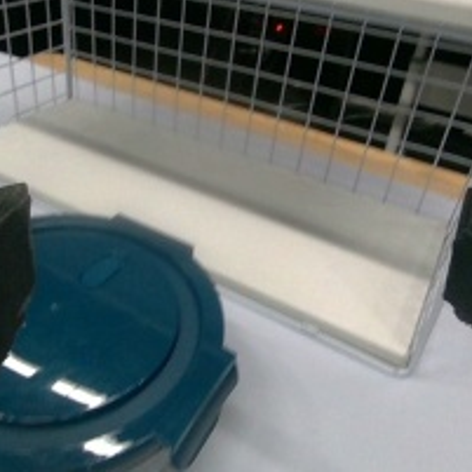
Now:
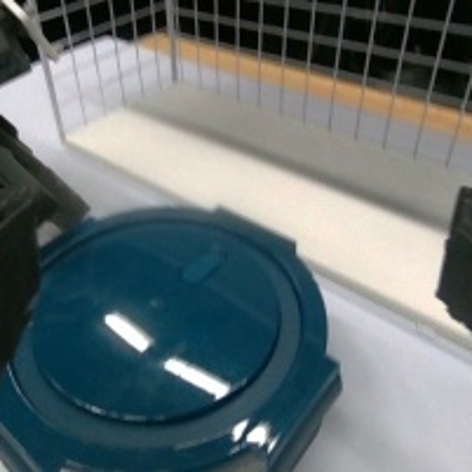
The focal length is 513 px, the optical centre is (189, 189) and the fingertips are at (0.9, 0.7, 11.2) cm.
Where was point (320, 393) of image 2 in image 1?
[218, 383]
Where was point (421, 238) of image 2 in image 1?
[305, 246]
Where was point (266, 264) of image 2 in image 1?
[165, 267]
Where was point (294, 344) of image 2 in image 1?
[193, 340]
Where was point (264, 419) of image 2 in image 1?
[165, 412]
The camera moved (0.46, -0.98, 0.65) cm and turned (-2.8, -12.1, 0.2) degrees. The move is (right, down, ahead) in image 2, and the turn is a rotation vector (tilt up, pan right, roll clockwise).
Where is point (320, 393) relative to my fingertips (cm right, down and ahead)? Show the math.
Same point in image 1: (218, 383)
Lens distortion: small
Without the rotation = (218, 383) rotated by (2.8, 12.1, -0.2) degrees = (329, 361)
Shift in y = 361 - 393 = -32 px
Pixels from centre = 361 - 189 = 172 px
Depth = (focal length × move down - pixels from centre × move ahead) / shift = (513 × (-0.98) - 172 × 0.65) / (-32) = (-502.74 - 111.8) / (-32) = -614.54 / (-32) = 19.2 cm
Right of the camera = (x - centre x) × depth / focal length = (320 - 189) × 19.2 / 513 = 4.9 cm
Down from the camera = (y - centre y) × depth / focal length = (393 - 189) × 19.2 / 513 = 7.6 cm
Offset = (right, down, depth) - fingertips = (4.9, 7.6, 19.2) - (0.9, 0.7, 11.2) = (4.0, 6.9, 8.0) cm
Would the fingertips close on that exact spot? no
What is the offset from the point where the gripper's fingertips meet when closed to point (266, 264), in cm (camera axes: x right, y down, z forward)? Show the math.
Same point in image 1: (165, 267)
Lens distortion: small
Without the rotation = (165, 267) rotated by (2.8, 12.1, -0.2) degrees = (274, 242)
Shift in y = 242 - 264 = -22 px
Pixels from centre = 242 - 189 = 53 px
Depth = (focal length × move down - pixels from centre × move ahead) / shift = (513 × (-0.98) - 53 × 0.65) / (-22) = (-502.74 - 34.45) / (-22) = -537.19 / (-22) = 24.4 cm
Right of the camera = (x - centre x) × depth / focal length = (266 - 189) × 24.4 / 513 = 3.7 cm
Down from the camera = (y - centre y) × depth / focal length = (264 - 189) × 24.4 / 513 = 3.6 cm
Offset = (right, down, depth) - fingertips = (3.7, 3.6, 24.4) - (0.9, 0.7, 11.2) = (2.8, 2.9, 13.2) cm
Would the fingertips close on that exact spot? no
